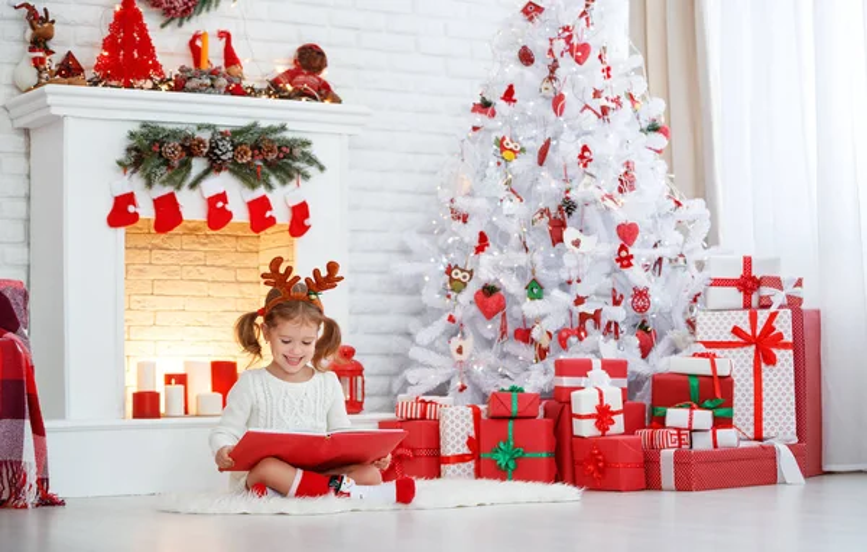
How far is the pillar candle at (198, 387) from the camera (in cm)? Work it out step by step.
Edges: (193, 359), (196, 414)
True size: about 22.2 cm
Size in pixels = sqrt((196 - 193)^2 + (414 - 359)^2) = 55 px
Focal length: about 1400 px
Depth = focal length * true size / size in pixels = 1400 * 22.2 / 55 = 565.1 cm
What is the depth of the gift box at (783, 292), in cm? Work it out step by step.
Edges: (758, 292), (803, 292)
True size: about 16.5 cm
Size in pixels = 803 - 758 = 45 px
Depth = focal length * true size / size in pixels = 1400 * 16.5 / 45 = 513.3 cm
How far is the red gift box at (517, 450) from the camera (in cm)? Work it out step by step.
Edges: (479, 450), (555, 450)
True size: about 26.1 cm
Size in pixels = 555 - 479 = 76 px
Depth = focal length * true size / size in pixels = 1400 * 26.1 / 76 = 480.8 cm
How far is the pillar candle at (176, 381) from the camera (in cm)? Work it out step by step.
Edges: (183, 372), (184, 413)
True size: about 16.5 cm
Size in pixels = sqrt((184 - 183)^2 + (413 - 372)^2) = 41 px
Depth = focal length * true size / size in pixels = 1400 * 16.5 / 41 = 563.4 cm
